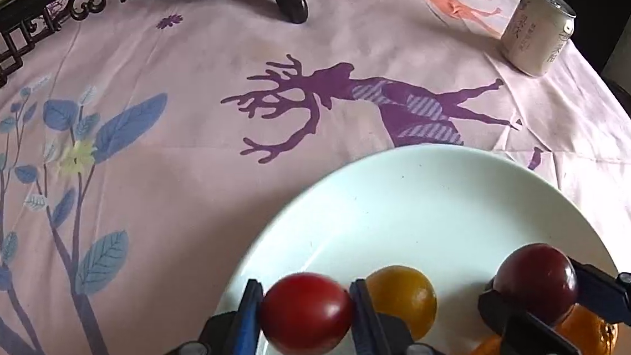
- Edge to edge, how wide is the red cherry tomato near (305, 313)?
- To grasp the red cherry tomato near (305, 313), the gripper must open about 2.9 centimetres.
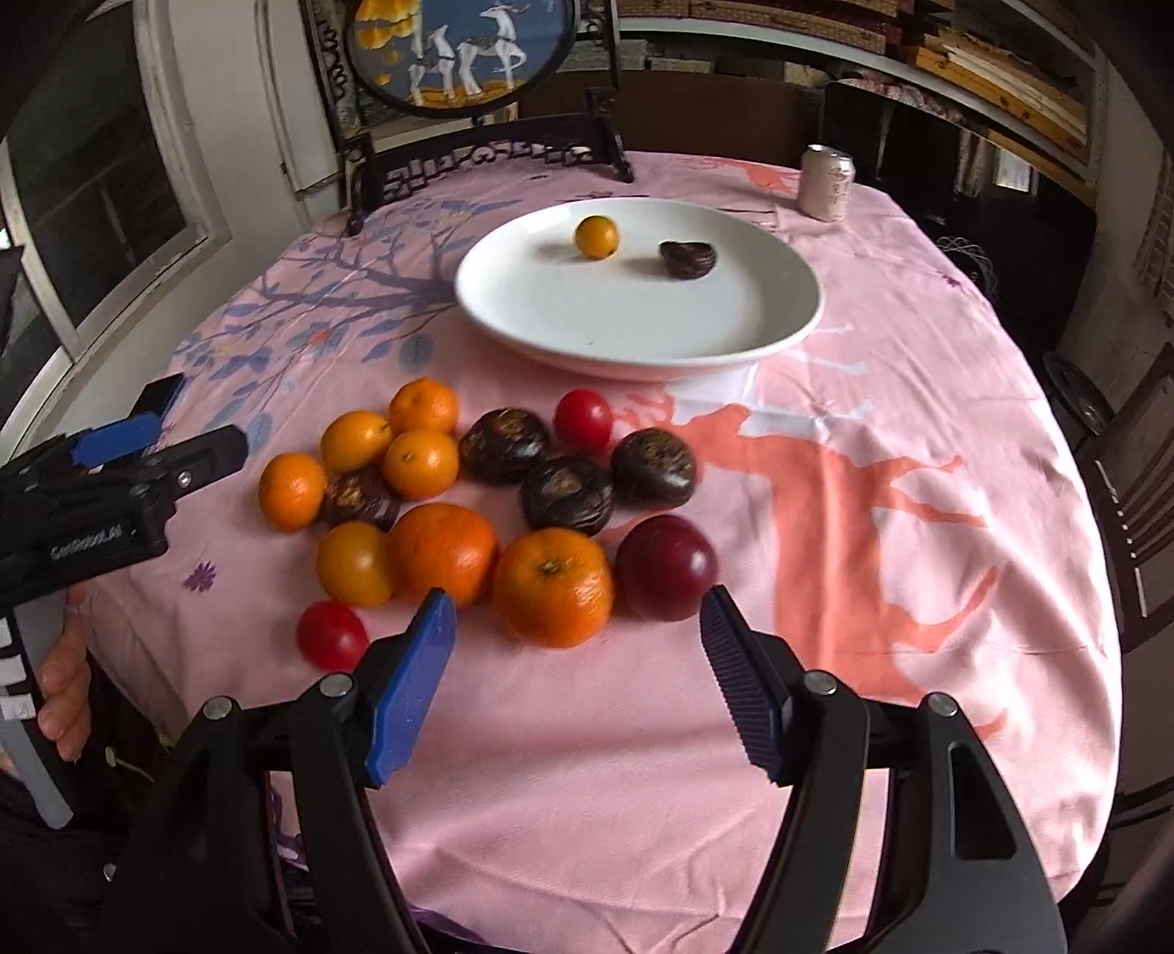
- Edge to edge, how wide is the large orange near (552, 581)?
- To grasp the large orange near (552, 581), the gripper must open about 4.3 centimetres.
